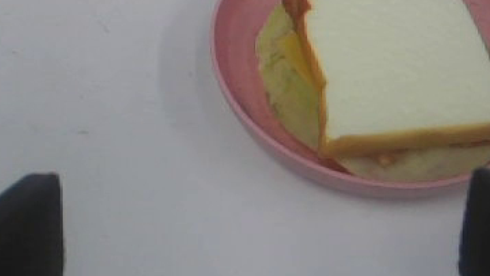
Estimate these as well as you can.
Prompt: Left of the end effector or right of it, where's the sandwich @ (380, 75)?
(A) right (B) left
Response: (A)

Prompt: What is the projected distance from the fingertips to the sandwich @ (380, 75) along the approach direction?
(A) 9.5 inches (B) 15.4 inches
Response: (A)

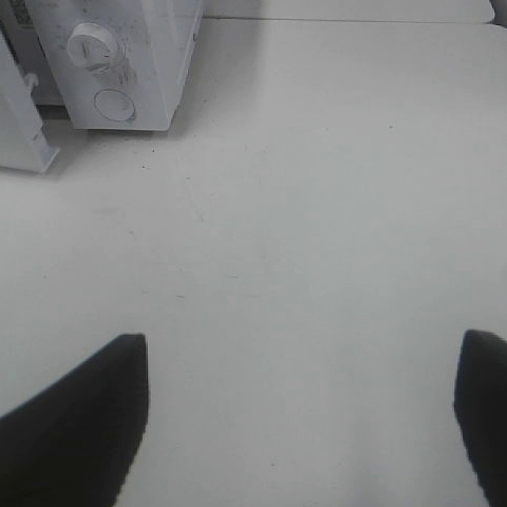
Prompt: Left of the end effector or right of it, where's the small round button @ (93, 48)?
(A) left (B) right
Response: (A)

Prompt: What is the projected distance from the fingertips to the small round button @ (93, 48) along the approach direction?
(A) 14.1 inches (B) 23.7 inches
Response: (A)

